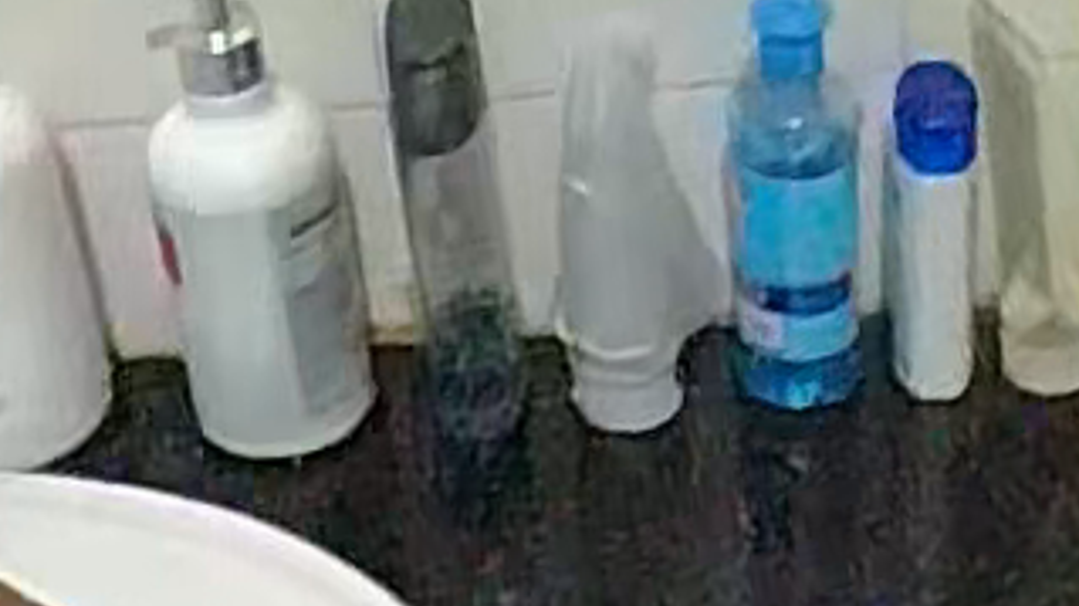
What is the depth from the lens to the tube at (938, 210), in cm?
68.3
